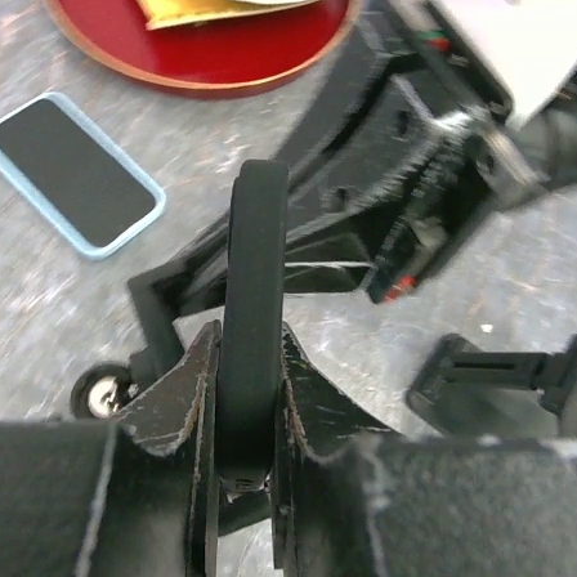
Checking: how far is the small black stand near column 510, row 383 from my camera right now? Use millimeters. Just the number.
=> 299
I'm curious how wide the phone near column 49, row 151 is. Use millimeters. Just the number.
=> 84
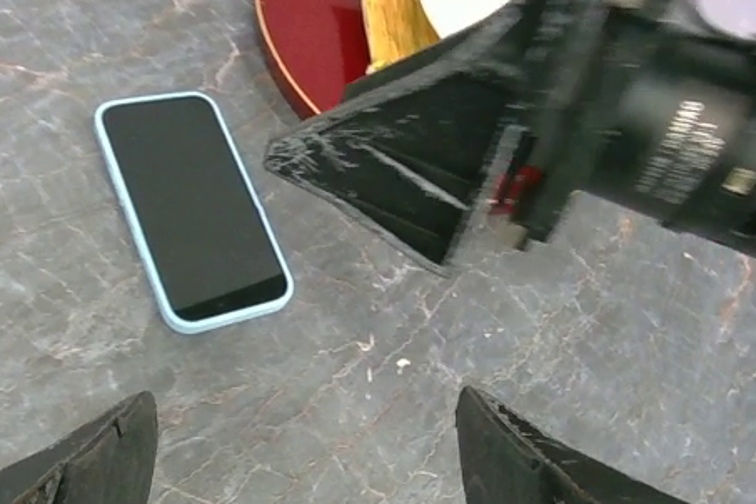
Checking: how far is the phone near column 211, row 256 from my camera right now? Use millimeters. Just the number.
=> 365
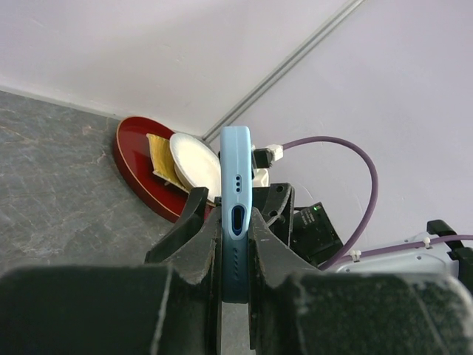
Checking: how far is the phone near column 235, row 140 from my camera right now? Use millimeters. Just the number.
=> 121
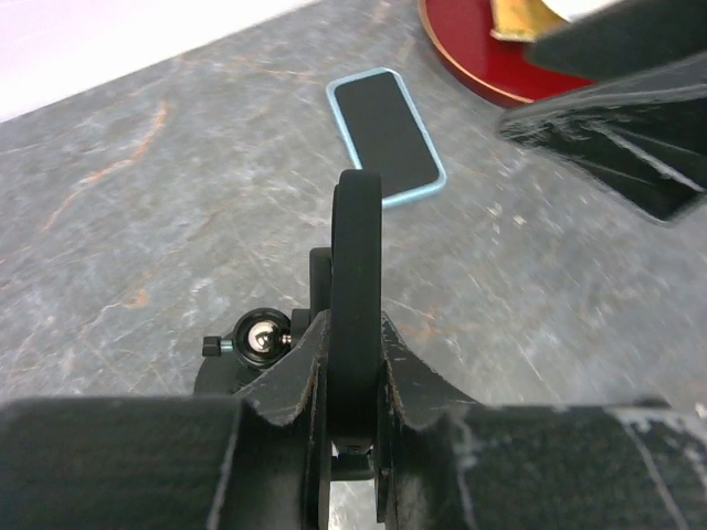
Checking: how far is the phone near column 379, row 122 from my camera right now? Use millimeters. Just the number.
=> 427
